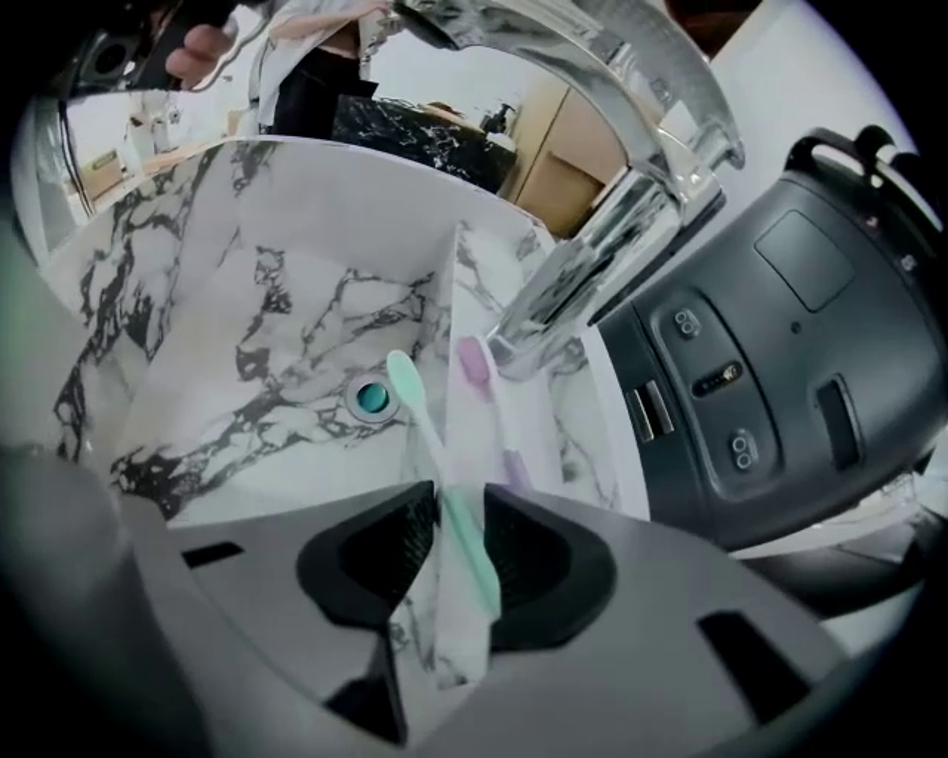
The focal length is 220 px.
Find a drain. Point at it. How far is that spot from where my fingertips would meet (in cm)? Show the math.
Where the fingertips would meet: pixel (449, 483), depth ≈ 10.7 cm
Drain: pixel (371, 398), depth ≈ 23.3 cm
Ahead = object depth − fingertip depth = 23.3 − 10.7 = 12.6 cm
Right of the fingertips ≈ -9.3 cm
Down from the fingertips ≈ -3.1 cm
Total distance = √(ahead² + right² + down²) = √(12.6² + (-9.3)² + (-3.1)²) = 16.0 cm
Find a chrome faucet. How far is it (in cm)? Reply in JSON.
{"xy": [551, 308], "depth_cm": 10.7}
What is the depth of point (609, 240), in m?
0.073
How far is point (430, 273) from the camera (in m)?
0.309
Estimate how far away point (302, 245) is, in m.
0.254
